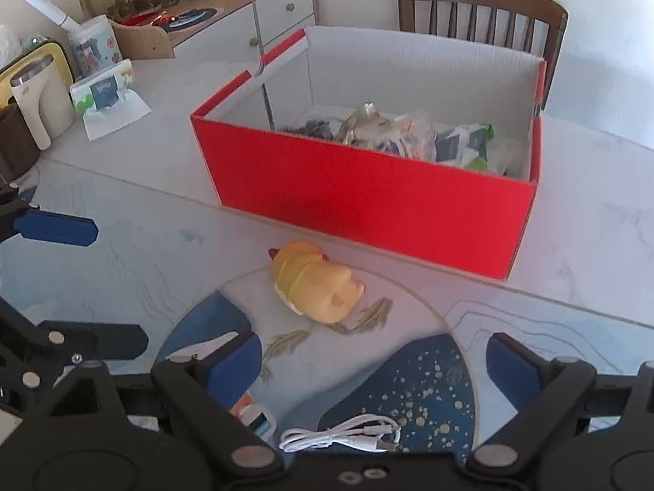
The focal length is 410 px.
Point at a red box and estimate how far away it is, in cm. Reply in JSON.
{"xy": [454, 217], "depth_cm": 26.8}
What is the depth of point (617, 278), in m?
0.298
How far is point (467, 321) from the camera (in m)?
0.282
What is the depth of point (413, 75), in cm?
40.4
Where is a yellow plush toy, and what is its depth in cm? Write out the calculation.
Pixel: (322, 289)
Edge pixels: (291, 308), (326, 257)
Size in pixels = sqrt((326 - 291)**2 + (308 - 257)**2) = 62 px
True size ~ 4.2 cm
Distance from the camera = focal length * true size / size in pixels = 410 * 4.2 / 62 = 27.8 cm
